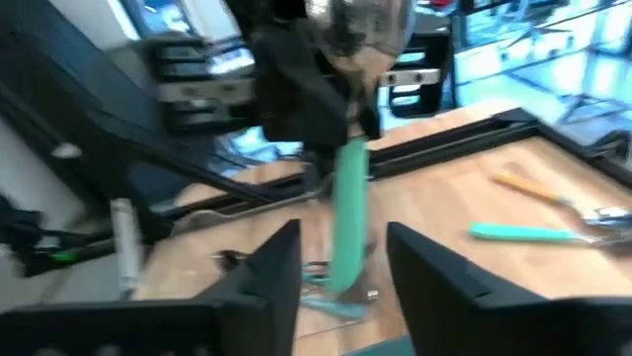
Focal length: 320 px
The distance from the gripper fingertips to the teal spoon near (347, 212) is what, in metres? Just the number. 0.047
